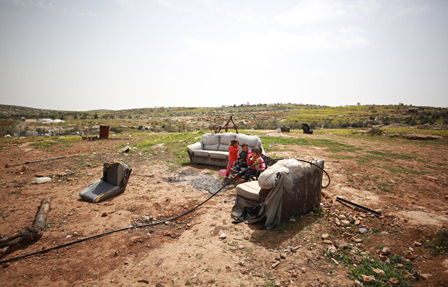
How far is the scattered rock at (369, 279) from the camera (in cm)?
274.4
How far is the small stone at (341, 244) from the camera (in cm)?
356.6
